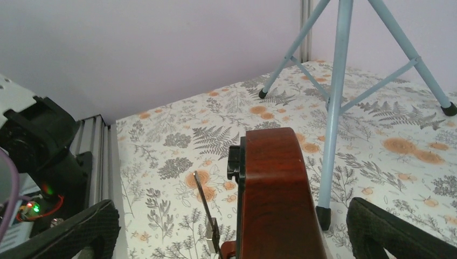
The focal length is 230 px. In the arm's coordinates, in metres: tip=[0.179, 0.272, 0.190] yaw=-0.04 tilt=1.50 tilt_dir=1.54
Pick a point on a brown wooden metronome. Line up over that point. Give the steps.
Brown wooden metronome: at (278, 229)
Spot straight below the gripper: (234, 215)
Gap right in the picture ≈ 0.018 m
Gap up in the picture ≈ -0.003 m
Picture right, in the arm's axes = (cos(yaw), sin(yaw)) = (cos(-0.04), sin(-0.04)) = (0.999, -0.040)
Picture up, in the arm's axes = (-sin(yaw), cos(yaw)) = (0.040, 0.999)
Move = gap right × picture right + gap up × picture up = 0.018 × (0.999, -0.040) + (-0.003) × (0.040, 0.999) = (0.018, -0.004) m
Goal = tip + move = (0.179, 0.272) + (0.018, -0.004) = (0.197, 0.268) m
Distance to move = √(0.018² + (-0.004)²) = 0.018 m
Already lined up (within 0.02 m)? 0.018 < 0.02, so yes
